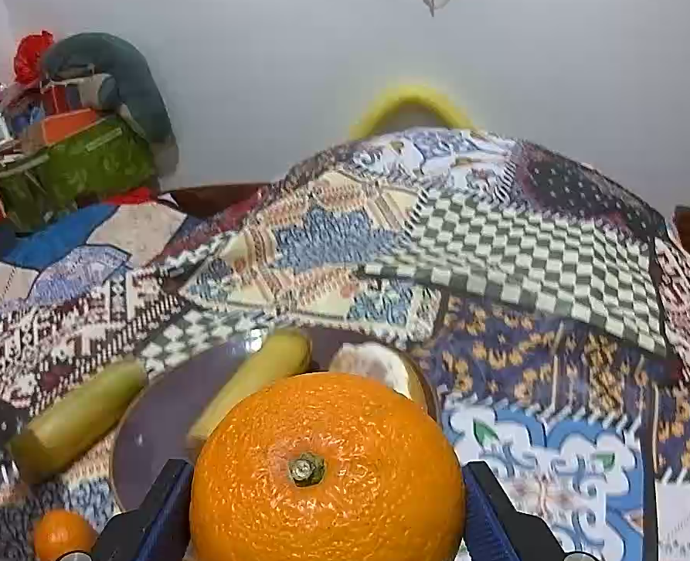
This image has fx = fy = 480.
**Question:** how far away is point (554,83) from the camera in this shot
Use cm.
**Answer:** Around 119.0 centimetres

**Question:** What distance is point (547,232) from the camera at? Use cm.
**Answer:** Around 45.6 centimetres

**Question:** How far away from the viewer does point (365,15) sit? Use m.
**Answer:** Around 1.248 metres

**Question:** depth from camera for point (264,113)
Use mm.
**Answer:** Around 1518 millimetres

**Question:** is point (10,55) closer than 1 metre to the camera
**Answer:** No

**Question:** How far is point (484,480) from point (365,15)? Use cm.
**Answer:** Around 141.7 centimetres

